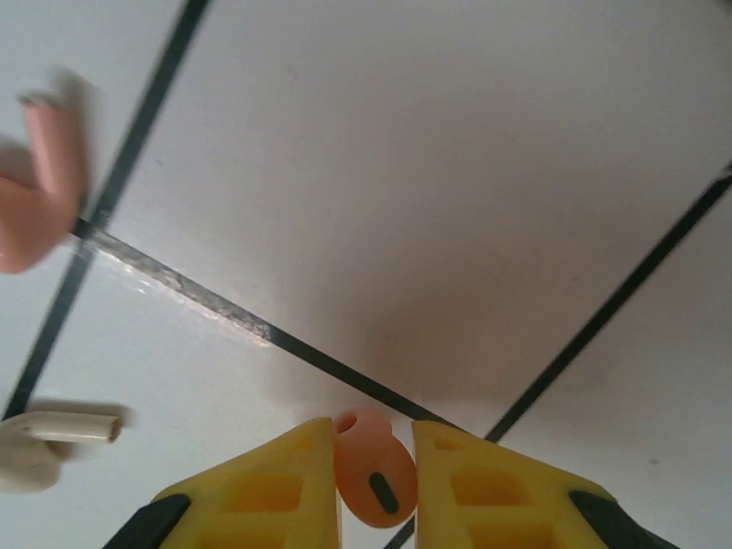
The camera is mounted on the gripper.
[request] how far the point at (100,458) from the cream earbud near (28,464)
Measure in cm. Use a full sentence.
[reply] The direct distance between the point at (100,458) and the cream earbud near (28,464) works out to 1.5 cm.
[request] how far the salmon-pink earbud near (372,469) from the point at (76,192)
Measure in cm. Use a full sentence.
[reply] The direct distance between the salmon-pink earbud near (372,469) and the point at (76,192) works out to 7.5 cm.
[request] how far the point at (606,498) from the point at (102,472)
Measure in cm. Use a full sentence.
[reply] The direct distance between the point at (606,498) and the point at (102,472) works out to 11.3 cm.
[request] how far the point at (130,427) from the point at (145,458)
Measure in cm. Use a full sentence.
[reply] The direct distance between the point at (130,427) and the point at (145,458) works out to 1.0 cm.
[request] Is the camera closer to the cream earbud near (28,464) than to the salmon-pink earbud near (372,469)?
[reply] no
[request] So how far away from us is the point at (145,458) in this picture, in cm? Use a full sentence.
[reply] Relative to the camera, the point at (145,458) sits at a depth of 11.1 cm.
